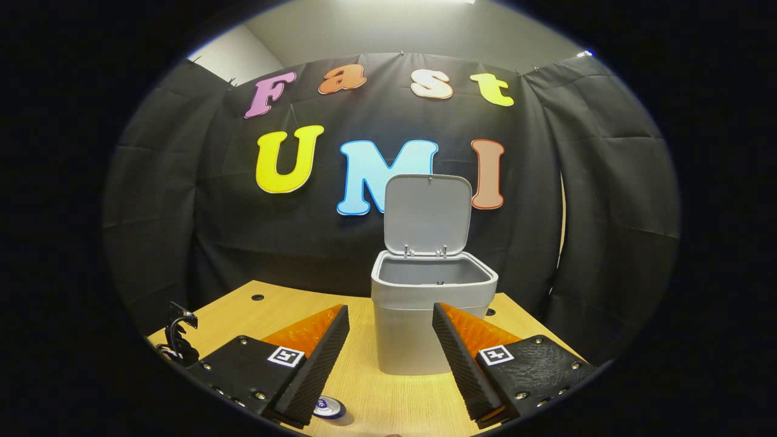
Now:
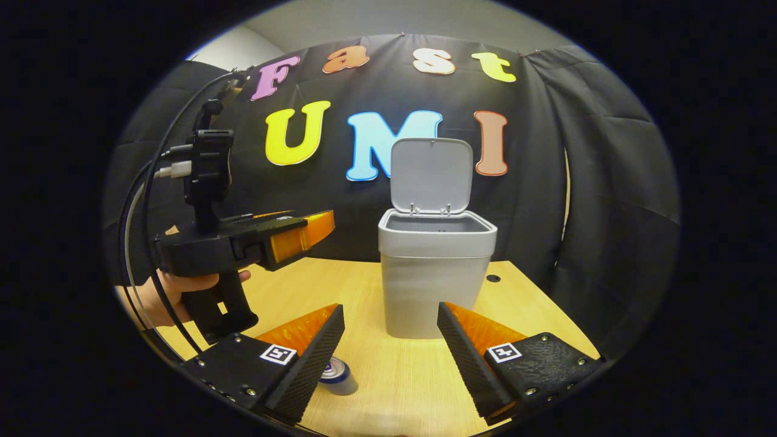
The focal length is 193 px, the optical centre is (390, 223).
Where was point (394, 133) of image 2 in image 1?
[388, 165]
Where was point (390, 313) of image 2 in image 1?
[383, 352]
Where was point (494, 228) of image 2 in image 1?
[494, 275]
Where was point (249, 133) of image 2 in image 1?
[241, 154]
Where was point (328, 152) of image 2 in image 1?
[319, 181]
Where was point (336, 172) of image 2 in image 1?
[327, 204]
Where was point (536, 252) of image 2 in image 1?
[532, 282]
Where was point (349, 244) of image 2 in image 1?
[339, 278]
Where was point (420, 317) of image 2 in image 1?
[414, 361]
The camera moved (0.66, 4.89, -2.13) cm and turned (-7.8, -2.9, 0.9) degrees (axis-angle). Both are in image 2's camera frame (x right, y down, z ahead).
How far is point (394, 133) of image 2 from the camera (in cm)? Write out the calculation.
Match in image 1: (388, 165)
Lens distortion: too large to triangulate
Depth by eye ≈ 63.0 cm
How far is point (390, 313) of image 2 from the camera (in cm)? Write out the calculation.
Match in image 1: (383, 352)
Lens distortion: too large to triangulate
Depth by eye ≈ 35.1 cm
